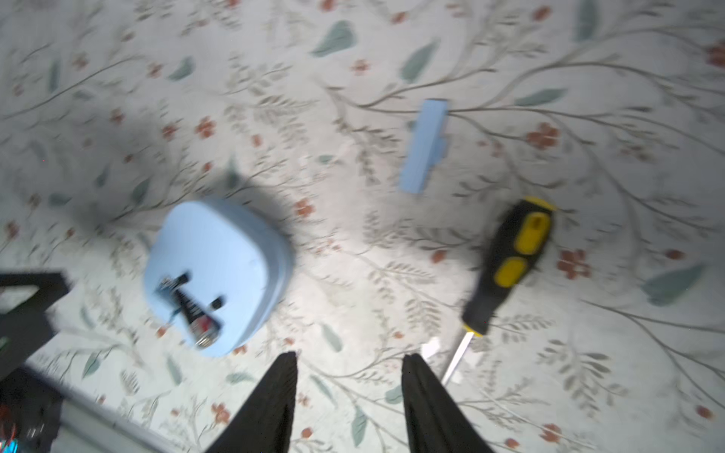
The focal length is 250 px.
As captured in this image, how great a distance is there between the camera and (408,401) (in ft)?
0.284

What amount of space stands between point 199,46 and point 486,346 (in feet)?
1.029

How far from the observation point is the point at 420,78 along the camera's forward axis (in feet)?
0.576

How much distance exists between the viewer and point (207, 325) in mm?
175

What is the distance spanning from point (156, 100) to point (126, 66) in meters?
0.045

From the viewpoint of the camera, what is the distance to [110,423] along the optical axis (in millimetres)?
263

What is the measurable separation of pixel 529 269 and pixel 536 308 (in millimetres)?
40

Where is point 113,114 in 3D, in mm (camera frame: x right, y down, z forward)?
(-224, -94, 238)

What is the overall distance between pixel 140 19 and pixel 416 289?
1.048 feet

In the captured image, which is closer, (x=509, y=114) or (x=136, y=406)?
(x=509, y=114)

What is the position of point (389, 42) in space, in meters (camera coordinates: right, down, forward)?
(0.027, -0.118, 0.179)

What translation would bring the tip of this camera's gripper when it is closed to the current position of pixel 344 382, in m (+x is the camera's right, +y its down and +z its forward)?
(-0.006, 0.069, 0.108)

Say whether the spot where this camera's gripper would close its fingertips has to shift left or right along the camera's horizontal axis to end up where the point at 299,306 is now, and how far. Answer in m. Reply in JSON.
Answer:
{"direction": "left", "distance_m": 0.043}

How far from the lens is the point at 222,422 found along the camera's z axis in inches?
9.13

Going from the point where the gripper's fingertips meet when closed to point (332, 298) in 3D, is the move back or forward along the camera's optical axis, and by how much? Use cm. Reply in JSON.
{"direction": "forward", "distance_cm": 10.5}

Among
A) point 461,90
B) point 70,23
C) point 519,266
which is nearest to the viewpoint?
point 519,266

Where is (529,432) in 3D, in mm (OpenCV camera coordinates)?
(123, 135, 174)

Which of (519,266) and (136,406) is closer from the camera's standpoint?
(519,266)

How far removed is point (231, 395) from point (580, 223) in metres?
0.299

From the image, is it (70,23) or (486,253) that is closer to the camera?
(486,253)

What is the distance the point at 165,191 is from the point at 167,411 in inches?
7.77

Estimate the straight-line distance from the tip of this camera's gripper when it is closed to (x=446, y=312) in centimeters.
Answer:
11.0

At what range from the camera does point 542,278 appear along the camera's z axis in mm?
167

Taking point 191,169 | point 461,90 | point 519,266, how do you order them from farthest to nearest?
point 191,169 → point 461,90 → point 519,266

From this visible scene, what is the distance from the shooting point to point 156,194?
9.15 inches

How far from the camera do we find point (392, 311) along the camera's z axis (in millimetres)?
191

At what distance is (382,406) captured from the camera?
19.7cm
